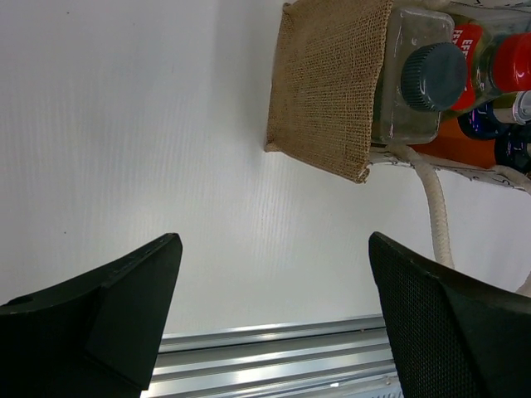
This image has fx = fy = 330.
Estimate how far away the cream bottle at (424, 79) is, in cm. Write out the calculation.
Actual size ≈ 4.5 cm
Edges: (380, 72), (463, 87)
Size in the image = √((463 − 380)² + (87 − 72)²) = 84 px
Depth = focal length × actual size ÷ size in the image = 330 × 4.5 ÷ 84 = 17.7 cm
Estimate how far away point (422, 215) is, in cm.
43.1
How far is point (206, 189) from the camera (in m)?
0.324
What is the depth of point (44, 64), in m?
0.254
